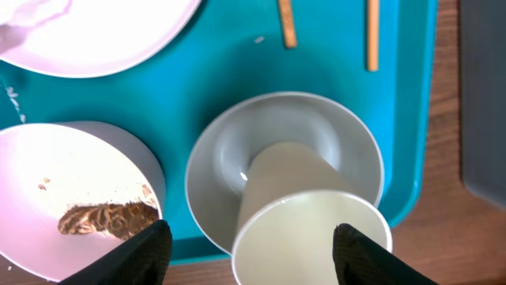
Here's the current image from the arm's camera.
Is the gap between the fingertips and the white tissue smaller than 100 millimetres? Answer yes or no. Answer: no
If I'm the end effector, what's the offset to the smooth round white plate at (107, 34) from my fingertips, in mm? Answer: 93 millimetres left / 63 millimetres up / 106 millimetres forward
